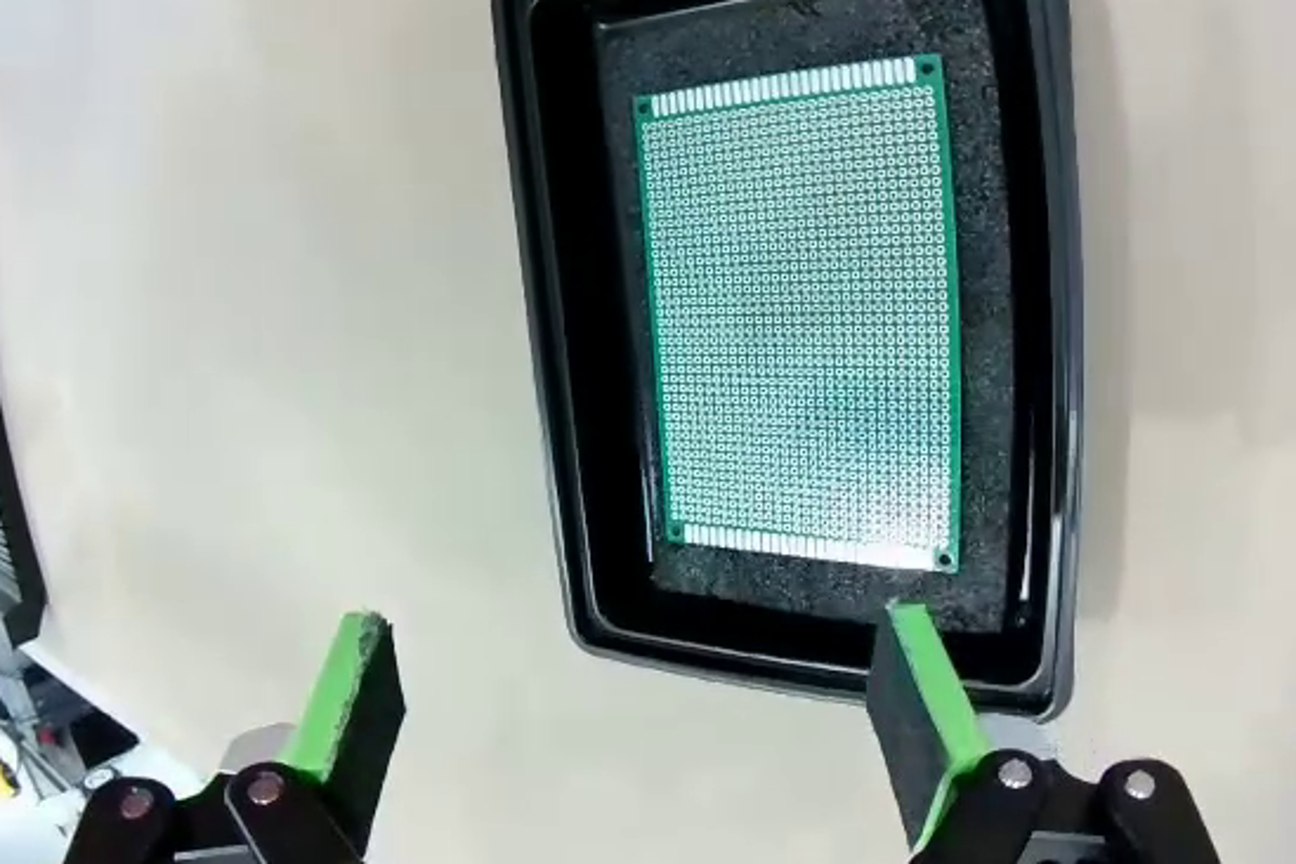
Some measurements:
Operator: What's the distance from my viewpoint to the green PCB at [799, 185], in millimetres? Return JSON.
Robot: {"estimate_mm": 193}
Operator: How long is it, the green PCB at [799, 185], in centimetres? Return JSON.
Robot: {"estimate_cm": 12.0}
